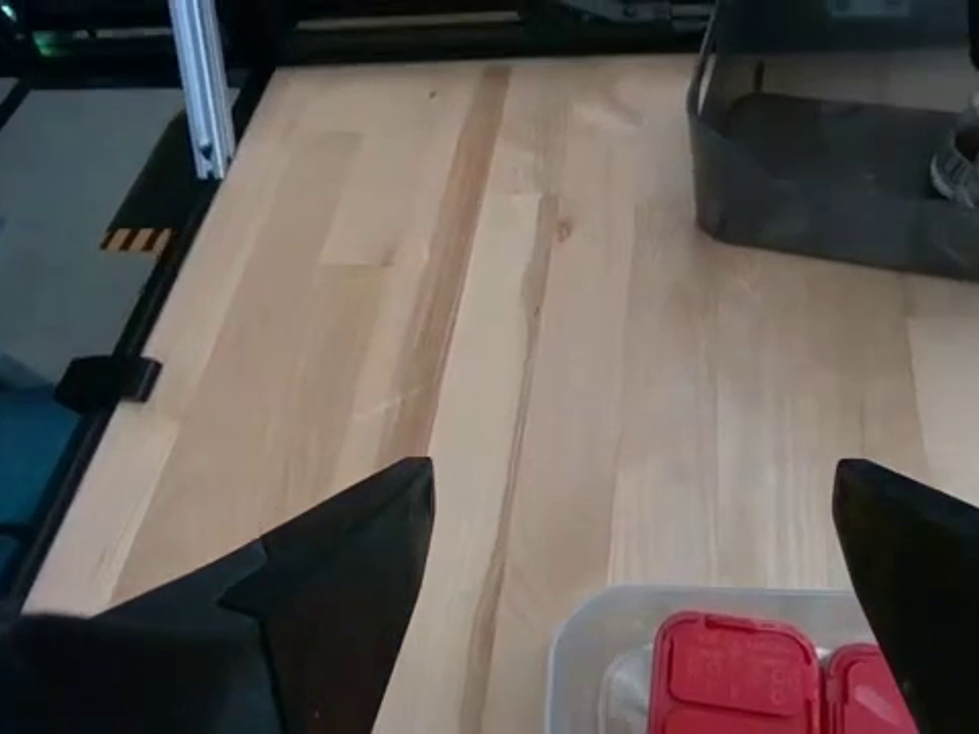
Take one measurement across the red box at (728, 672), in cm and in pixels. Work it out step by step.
True span ≈ 4.7 cm
Edge pixels: (653, 672), (818, 672)
Span in the image = 818 - 653 = 165 px
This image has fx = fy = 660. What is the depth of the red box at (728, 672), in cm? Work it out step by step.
Depth = focal length × true span / span in the image = 660 × 4.7 / 165 = 18.8 cm
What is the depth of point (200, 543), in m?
0.320
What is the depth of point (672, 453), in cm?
31.4
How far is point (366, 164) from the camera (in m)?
0.434
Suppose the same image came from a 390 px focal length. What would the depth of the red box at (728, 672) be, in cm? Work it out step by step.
Depth = focal length × true span / span in the image = 390 × 4.7 / 165 = 11.1 cm
